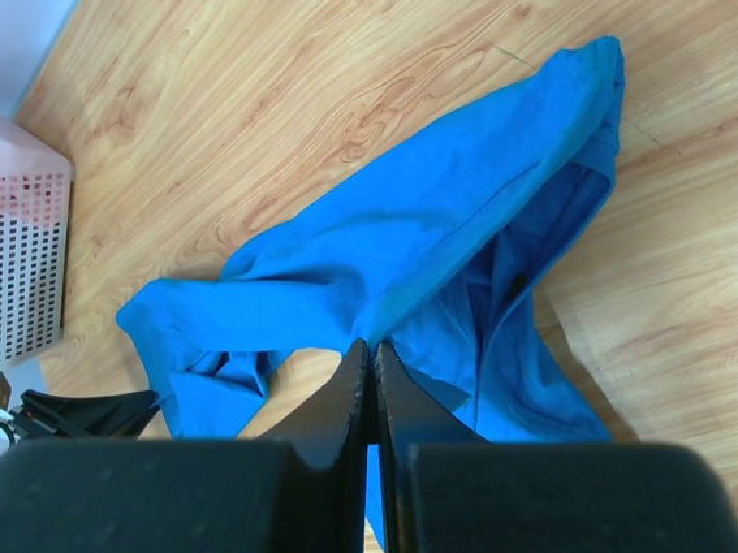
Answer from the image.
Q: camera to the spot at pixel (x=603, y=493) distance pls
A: 31mm
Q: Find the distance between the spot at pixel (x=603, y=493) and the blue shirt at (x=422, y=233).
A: 302mm
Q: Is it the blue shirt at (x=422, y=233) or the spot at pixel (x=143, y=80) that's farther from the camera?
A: The spot at pixel (x=143, y=80)
